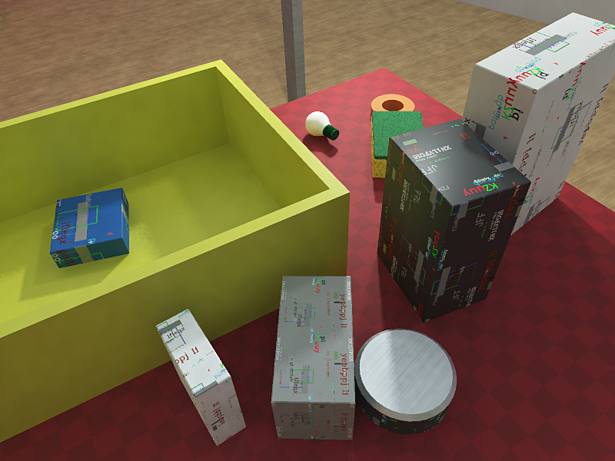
Between the bulb at 320,126 and the surface at 72,290, the distance is 37.6 centimetres.
Between the box at 543,101 and the can at 404,381, the distance is 25.8 centimetres.
Between the surface at 540,271 and the surface at 54,354, the distance is 47.0 centimetres.
Between the surface at 336,412 and the surface at 19,289, the distance is 37.3 centimetres.
Between the surface at 41,439 and the surface at 264,121, the distance is 36.4 centimetres.
Relative to the camera, the box at 543,101 sits at a depth of 40.4 centimetres.
From the viewpoint of this photo, the can at 404,381 is 40.1 centimetres away.
From where the picture was taken, the bulb at 320,126 is about 67.9 centimetres away.
